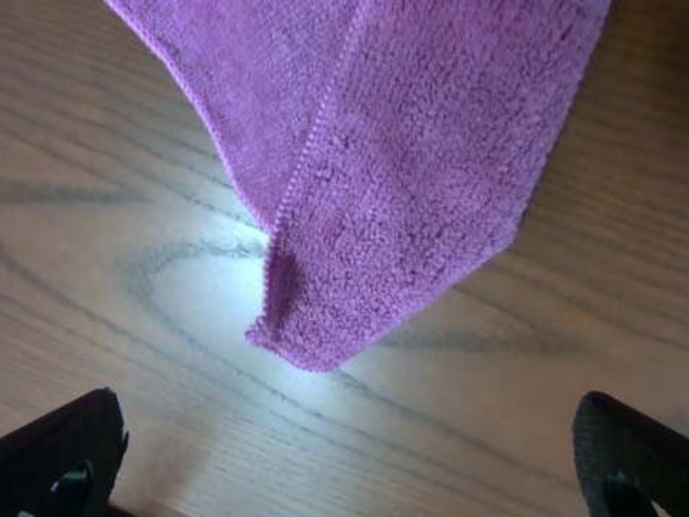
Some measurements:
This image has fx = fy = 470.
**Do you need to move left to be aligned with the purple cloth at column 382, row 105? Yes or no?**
No.

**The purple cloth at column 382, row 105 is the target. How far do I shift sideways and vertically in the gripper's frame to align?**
Right: 13mm, then up: 53mm.

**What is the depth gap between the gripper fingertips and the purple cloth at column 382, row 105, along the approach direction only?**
88mm.

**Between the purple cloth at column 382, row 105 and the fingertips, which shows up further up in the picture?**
The purple cloth at column 382, row 105.

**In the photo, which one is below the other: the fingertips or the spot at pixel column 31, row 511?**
The spot at pixel column 31, row 511.

